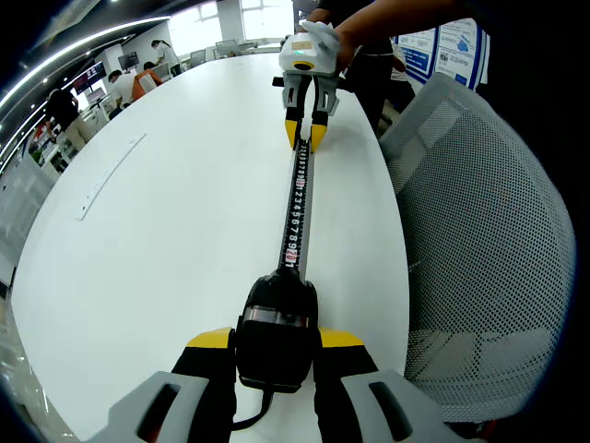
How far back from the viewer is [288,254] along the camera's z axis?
20.4 cm

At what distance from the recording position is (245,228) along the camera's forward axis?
0.23 meters

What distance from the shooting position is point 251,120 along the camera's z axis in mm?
366

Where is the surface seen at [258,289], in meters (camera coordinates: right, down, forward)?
(-0.016, 0.033, 0.113)

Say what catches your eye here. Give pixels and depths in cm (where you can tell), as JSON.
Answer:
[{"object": "grey mesh chair", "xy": [479, 232]}, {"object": "blade", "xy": [295, 212], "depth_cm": 23.0}]

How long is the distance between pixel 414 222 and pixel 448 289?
4.34 inches

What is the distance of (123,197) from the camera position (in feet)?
0.95

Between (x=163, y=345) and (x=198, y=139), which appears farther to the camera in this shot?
(x=198, y=139)

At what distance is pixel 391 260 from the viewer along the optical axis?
0.19m

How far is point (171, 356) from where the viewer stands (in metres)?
0.16

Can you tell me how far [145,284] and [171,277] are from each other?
44 mm

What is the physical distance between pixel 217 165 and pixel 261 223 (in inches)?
5.67

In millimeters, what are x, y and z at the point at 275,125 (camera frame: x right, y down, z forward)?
(-19, -216, 345)

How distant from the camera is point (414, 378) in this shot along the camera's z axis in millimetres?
130

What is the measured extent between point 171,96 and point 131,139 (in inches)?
15.35

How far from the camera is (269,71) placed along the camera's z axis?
2.036ft

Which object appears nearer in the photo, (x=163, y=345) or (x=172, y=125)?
(x=163, y=345)

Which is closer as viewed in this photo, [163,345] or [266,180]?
[163,345]
